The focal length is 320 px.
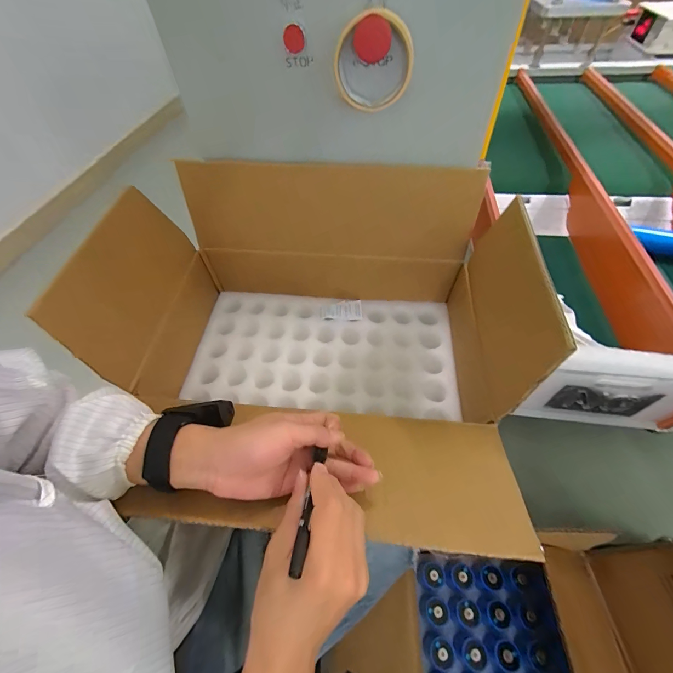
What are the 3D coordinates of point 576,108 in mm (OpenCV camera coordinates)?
(586, -557, 783)

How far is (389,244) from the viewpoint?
55.8cm

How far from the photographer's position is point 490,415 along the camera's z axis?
0.401 m

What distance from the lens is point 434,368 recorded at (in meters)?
0.560

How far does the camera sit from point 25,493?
0.654 feet

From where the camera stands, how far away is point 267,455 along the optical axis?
0.274 m

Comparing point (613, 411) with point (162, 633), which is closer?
point (162, 633)

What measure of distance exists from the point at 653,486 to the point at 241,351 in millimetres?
1375

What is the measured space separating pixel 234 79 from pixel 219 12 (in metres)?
0.097

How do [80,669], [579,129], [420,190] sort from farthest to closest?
1. [579,129]
2. [420,190]
3. [80,669]

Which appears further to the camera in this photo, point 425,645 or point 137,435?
point 425,645

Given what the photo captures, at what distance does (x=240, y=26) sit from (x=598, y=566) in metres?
0.862

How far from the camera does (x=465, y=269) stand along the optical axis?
1.774 ft

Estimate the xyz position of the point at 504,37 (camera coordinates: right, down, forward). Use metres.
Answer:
(0.230, -0.409, 0.438)

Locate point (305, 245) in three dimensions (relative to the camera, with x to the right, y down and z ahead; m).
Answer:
(-0.055, -0.161, 0.566)

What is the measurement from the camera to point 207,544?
1.206 feet

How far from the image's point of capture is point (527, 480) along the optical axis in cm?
138.1

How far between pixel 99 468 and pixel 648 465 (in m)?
1.524

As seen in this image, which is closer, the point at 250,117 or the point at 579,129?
the point at 250,117

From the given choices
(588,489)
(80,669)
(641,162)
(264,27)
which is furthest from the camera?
(588,489)

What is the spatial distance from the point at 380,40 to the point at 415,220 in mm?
237

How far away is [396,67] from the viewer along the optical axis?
38.3 centimetres

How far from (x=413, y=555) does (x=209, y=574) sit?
273 mm
